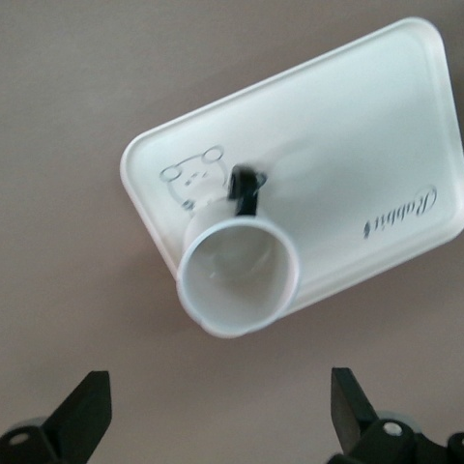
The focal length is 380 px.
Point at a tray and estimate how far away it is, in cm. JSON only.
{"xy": [398, 127], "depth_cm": 35.6}
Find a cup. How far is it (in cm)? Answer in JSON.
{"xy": [239, 274], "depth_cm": 37.6}
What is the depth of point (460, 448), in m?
0.09
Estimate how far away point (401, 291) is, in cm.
41.6
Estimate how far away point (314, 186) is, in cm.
36.2
